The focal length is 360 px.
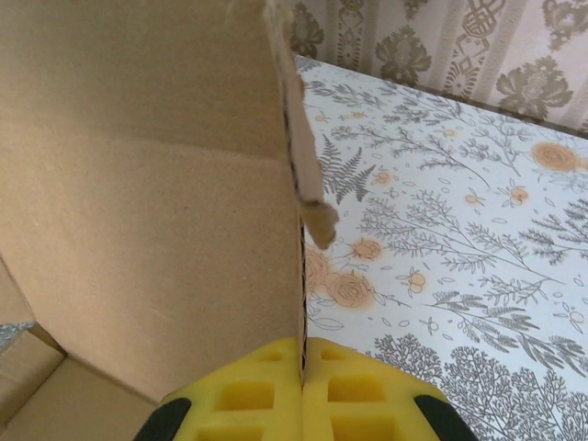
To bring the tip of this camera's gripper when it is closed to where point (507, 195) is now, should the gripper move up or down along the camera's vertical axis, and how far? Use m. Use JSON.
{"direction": "up", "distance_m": 0.058}

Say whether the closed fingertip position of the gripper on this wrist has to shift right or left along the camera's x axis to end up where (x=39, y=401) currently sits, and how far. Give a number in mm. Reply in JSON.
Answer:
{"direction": "left", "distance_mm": 168}

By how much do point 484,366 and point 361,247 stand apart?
11.7cm

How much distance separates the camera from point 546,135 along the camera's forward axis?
35.5cm

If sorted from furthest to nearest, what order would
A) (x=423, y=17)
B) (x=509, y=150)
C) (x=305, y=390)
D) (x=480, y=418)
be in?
1. (x=423, y=17)
2. (x=509, y=150)
3. (x=480, y=418)
4. (x=305, y=390)

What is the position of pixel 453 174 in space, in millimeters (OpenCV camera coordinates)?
(146, -43, 332)

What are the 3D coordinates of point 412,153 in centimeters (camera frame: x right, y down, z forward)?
(11.3, -6.5, 35.1)

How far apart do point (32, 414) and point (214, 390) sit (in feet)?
0.786

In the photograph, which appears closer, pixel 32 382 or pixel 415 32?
pixel 32 382

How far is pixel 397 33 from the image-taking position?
401 mm

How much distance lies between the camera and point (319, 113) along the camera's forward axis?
1.311ft

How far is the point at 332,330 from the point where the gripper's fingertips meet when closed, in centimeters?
16.5

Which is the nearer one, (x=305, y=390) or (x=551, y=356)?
(x=305, y=390)

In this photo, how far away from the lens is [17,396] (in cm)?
22.8

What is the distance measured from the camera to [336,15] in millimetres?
428

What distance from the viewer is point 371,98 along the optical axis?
409mm

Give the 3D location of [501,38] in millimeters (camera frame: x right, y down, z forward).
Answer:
(199, -178, 346)

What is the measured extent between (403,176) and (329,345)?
0.903 feet

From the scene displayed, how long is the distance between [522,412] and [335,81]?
371mm

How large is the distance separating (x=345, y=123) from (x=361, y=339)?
233mm

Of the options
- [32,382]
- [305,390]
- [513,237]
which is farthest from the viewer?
[513,237]

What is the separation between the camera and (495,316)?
24.9cm

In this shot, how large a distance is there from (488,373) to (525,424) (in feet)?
0.103

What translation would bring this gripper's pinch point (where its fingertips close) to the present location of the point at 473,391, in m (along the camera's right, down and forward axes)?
(0.109, 0.072, 0.128)

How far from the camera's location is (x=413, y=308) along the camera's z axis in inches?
10.11

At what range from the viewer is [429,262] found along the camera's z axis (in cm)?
27.8

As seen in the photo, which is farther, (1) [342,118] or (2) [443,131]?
(1) [342,118]
